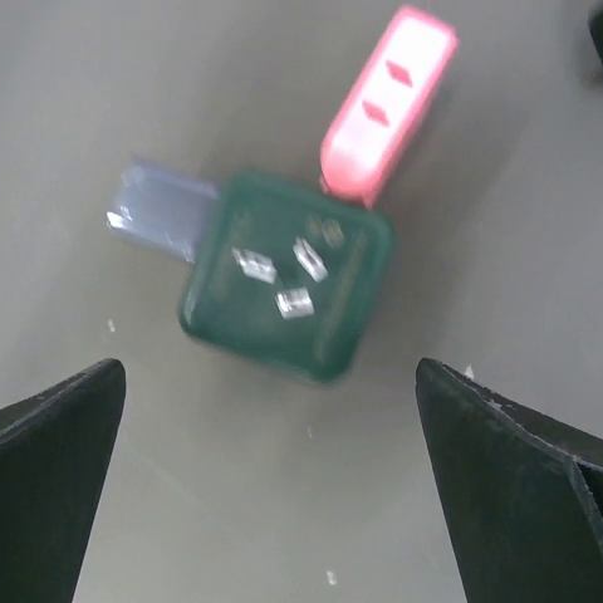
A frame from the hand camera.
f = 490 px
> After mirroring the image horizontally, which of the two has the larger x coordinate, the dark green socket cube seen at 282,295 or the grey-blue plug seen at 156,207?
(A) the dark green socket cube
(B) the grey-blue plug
(B) the grey-blue plug
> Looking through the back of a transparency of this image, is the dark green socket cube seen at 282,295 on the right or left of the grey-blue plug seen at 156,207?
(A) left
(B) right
(A) left
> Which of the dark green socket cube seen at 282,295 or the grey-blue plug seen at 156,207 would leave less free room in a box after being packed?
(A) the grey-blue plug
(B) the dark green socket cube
(B) the dark green socket cube
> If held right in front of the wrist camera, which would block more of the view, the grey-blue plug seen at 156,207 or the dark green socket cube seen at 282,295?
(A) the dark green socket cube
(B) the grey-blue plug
(A) the dark green socket cube
